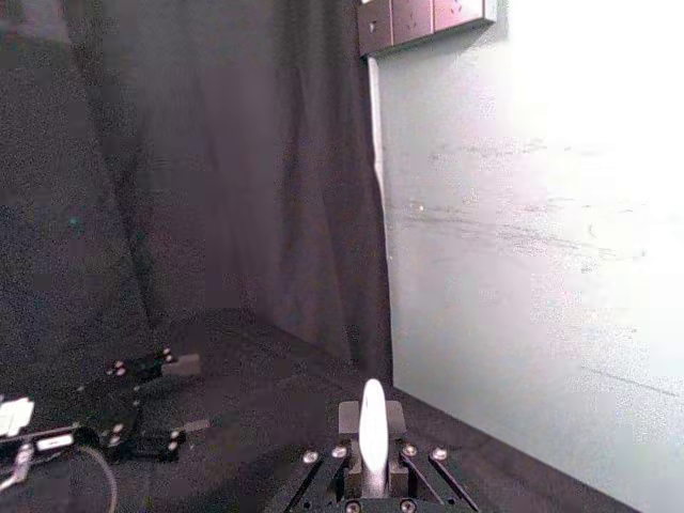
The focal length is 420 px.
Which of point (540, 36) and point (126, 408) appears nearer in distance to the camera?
point (126, 408)

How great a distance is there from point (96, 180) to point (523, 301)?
742 millimetres

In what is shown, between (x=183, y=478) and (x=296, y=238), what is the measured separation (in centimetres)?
53.4

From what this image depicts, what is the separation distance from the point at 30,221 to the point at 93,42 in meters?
0.299

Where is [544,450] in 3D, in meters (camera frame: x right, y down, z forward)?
(0.360, 0.343, 0.739)

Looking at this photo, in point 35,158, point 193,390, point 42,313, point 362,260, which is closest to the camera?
point 193,390

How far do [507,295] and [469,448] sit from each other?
364 mm

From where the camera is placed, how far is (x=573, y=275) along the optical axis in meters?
0.636

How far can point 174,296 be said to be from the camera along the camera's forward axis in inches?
32.37

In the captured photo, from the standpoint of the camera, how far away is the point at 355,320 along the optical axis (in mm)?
934

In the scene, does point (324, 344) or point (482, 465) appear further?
point (324, 344)

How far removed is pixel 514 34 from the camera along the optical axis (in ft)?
2.037

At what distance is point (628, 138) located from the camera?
54.5 centimetres

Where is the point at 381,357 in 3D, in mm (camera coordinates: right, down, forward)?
(90, 227, 951)

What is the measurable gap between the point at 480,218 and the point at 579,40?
0.294m

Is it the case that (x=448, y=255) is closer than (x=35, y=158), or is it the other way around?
(x=35, y=158)

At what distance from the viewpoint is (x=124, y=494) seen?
1.322 feet

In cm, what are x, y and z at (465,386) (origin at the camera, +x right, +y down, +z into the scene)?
(24.8, 25.9, 84.0)

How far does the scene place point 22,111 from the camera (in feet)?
2.037

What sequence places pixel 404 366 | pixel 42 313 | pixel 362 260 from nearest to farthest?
1. pixel 42 313
2. pixel 362 260
3. pixel 404 366

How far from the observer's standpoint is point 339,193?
2.849 ft

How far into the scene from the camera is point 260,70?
77.4cm

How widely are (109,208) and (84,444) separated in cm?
48.4
